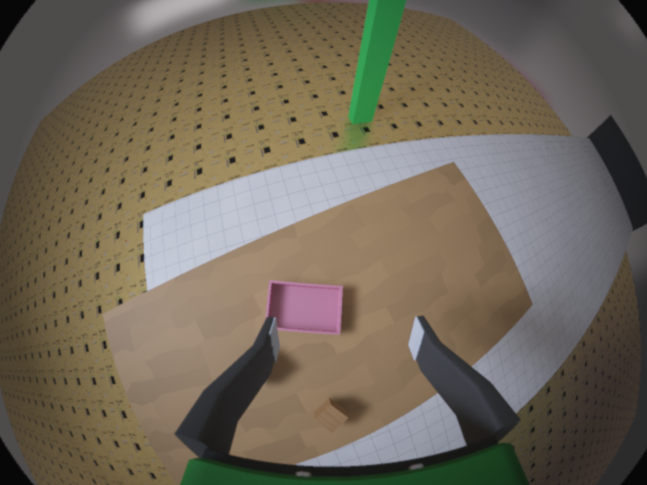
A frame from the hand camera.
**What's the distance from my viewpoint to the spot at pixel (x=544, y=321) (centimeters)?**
It's 29.4 centimeters away.

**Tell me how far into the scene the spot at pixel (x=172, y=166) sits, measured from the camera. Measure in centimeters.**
Close to 129.2 centimeters.

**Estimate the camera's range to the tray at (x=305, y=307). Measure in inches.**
Looks like 11.5 inches.

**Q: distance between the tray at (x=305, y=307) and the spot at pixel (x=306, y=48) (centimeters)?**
Approximately 256.4 centimeters.

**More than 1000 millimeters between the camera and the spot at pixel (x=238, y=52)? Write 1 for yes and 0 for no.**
1

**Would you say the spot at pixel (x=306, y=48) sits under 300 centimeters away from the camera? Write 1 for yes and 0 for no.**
1

